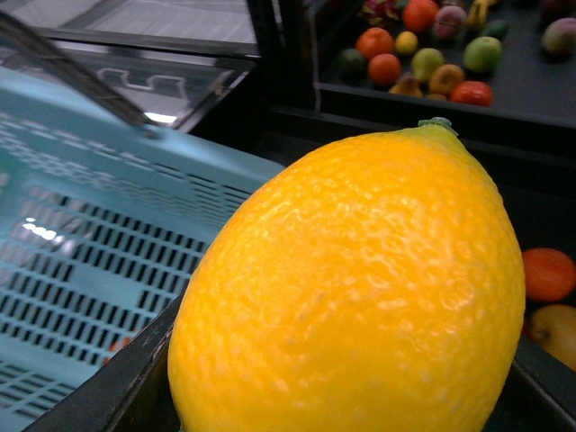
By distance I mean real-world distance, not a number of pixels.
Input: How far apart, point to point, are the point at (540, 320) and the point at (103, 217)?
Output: I'd say 572 mm.
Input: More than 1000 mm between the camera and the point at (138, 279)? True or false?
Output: false
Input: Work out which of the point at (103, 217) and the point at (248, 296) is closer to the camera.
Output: The point at (248, 296) is closest.
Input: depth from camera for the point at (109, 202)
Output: I'd estimate 437 mm.
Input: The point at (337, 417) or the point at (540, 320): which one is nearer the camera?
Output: That's the point at (337, 417).
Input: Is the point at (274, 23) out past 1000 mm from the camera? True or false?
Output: false
